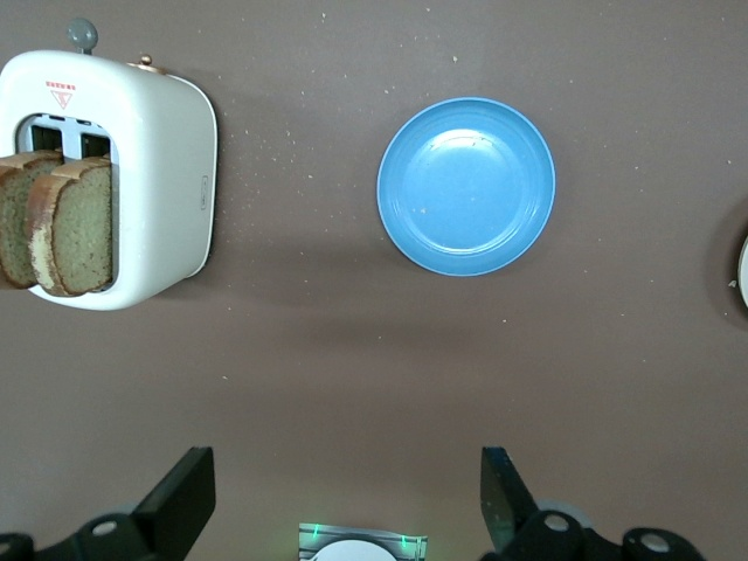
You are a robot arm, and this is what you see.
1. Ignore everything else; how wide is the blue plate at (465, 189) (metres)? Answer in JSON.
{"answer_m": 0.197}
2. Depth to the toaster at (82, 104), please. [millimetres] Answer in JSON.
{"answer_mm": 364}
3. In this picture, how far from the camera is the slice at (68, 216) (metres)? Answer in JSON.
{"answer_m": 0.339}
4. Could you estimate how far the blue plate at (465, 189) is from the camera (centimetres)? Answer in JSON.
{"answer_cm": 52.3}
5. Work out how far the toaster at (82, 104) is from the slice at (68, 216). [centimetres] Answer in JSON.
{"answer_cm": 9.8}
